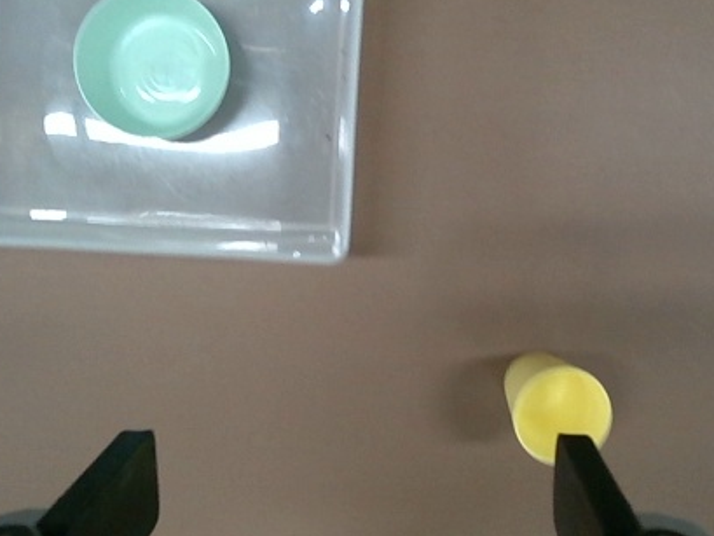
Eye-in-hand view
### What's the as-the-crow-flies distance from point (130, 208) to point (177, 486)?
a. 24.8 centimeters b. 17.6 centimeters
a

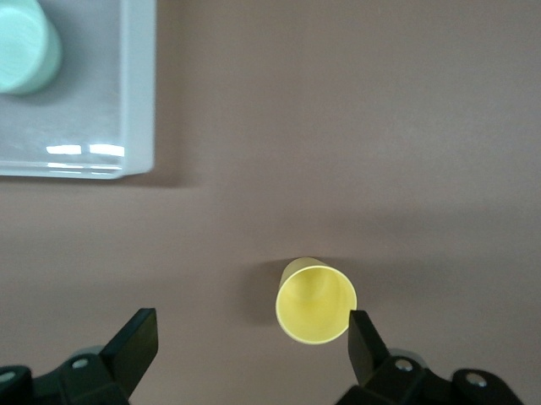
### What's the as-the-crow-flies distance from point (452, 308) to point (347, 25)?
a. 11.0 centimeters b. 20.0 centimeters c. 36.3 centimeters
c

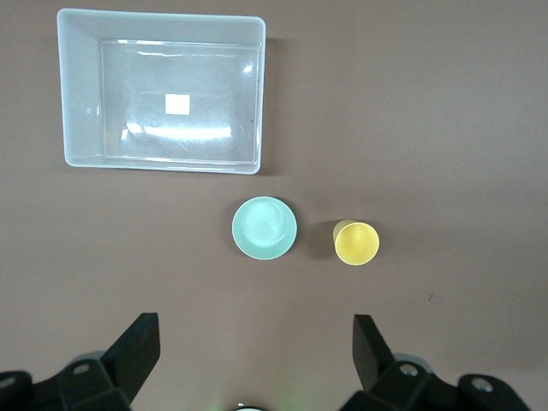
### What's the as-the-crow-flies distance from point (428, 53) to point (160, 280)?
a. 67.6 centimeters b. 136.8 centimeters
a

